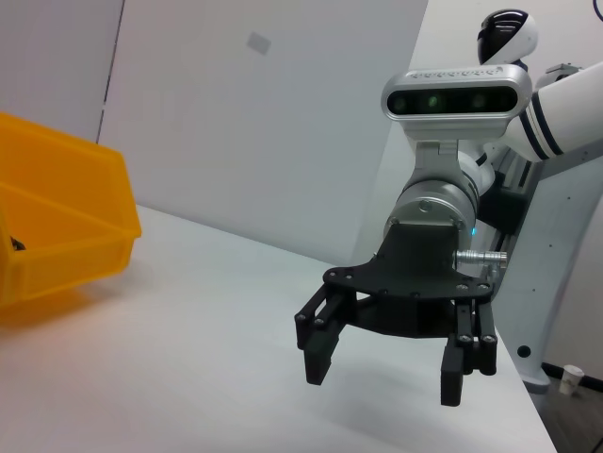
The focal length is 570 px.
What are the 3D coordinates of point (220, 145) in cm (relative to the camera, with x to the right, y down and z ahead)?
(-10.7, -11.8, 81.5)

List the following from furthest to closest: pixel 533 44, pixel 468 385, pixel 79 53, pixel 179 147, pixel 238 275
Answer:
1. pixel 533 44
2. pixel 179 147
3. pixel 79 53
4. pixel 238 275
5. pixel 468 385

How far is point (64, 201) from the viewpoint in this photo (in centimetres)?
50.2

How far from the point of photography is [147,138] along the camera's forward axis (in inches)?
32.60

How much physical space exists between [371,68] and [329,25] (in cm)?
7.9

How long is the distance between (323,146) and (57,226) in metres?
0.40

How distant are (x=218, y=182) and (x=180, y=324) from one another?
1.218 ft

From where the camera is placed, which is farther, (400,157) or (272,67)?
(400,157)

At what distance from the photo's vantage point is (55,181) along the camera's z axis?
0.50m

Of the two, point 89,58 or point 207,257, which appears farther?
point 89,58

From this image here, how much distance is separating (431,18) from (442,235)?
86.01 inches

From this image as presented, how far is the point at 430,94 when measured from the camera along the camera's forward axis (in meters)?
0.32

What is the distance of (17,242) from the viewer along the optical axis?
44.8 cm

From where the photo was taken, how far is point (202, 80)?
2.630 feet

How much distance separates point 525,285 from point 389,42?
1396 mm

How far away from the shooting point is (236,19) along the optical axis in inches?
30.69

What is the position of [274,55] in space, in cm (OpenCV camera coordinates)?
(-2.8, -23.6, 78.1)

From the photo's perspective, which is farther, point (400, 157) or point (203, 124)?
point (400, 157)

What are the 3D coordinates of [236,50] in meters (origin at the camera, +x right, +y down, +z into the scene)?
(-0.081, -0.244, 0.787)

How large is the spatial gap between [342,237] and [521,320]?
4.472 feet

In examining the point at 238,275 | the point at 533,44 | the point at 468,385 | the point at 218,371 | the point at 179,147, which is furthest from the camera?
the point at 533,44

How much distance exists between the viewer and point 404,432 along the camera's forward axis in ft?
1.35

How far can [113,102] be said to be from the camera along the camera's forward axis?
825 mm
